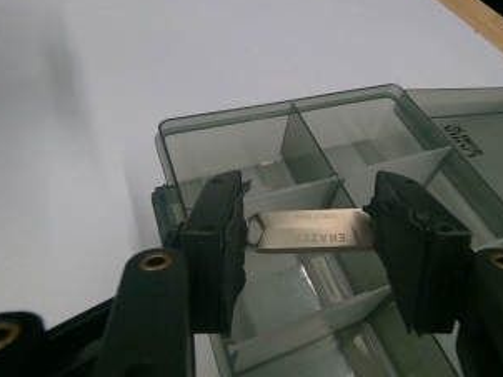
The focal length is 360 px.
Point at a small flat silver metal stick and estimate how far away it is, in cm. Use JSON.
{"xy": [312, 227], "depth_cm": 9.2}
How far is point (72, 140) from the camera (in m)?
0.20
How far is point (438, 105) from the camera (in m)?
0.24
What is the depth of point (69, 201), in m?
0.17
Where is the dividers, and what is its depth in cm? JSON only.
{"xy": [300, 149], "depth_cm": 17.8}
